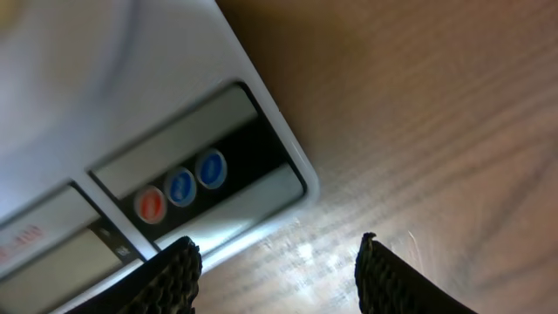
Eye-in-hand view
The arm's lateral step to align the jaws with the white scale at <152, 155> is 4.8 centimetres to the left.
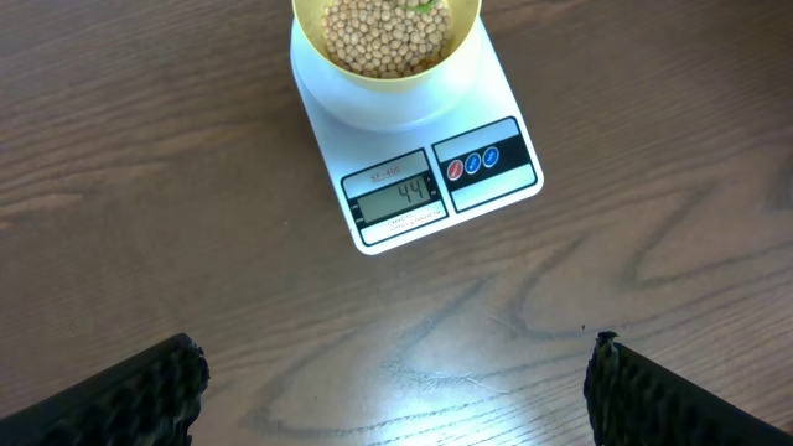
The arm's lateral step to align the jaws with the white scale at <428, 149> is 2.2 centimetres to the right.
